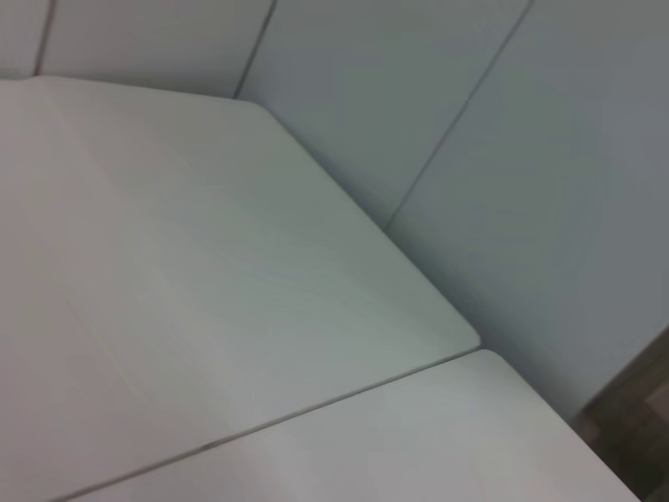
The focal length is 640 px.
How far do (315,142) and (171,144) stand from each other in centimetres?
27.9

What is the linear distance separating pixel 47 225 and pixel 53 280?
0.082 meters

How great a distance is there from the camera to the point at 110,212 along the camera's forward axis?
0.713m

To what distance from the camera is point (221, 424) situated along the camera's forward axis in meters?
0.556

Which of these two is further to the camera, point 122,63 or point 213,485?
point 122,63

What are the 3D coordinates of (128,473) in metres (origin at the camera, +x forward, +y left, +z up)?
(0.481, 0.149, -0.164)

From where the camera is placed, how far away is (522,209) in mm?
859

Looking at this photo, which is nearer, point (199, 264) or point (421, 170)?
point (199, 264)

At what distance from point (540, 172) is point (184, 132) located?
0.503 metres

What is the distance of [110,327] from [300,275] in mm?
266

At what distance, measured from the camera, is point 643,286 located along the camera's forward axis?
77.7cm

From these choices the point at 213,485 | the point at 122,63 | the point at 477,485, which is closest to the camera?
the point at 213,485

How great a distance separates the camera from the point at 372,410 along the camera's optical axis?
65.9cm

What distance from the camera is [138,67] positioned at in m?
0.971

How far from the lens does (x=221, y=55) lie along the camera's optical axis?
1.067 metres

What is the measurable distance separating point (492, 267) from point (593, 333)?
15.6cm

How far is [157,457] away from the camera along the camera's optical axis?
0.503m

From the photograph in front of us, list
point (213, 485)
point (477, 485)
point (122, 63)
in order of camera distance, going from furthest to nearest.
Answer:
point (122, 63) > point (477, 485) > point (213, 485)

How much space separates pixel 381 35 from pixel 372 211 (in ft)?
0.883

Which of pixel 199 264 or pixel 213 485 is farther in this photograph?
pixel 199 264

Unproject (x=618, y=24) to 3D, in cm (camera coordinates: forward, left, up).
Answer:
(74.3, -33.6, 26.6)

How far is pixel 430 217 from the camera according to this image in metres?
0.959

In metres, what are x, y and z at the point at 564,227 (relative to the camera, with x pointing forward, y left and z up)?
(0.825, -0.305, 0.034)
